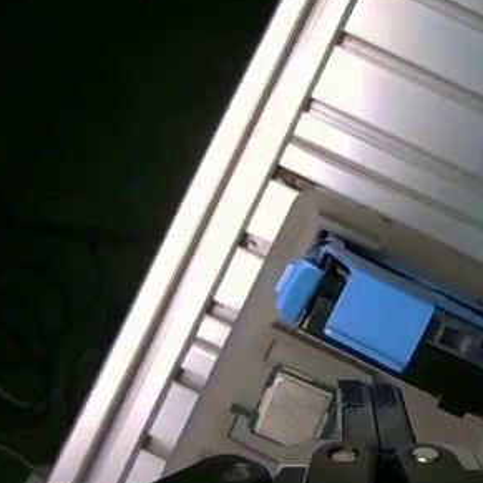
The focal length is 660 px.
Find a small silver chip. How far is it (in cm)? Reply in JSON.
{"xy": [294, 405], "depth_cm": 32.6}
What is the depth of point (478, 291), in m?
0.341
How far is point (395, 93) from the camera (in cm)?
35.1
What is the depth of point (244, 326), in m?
0.340
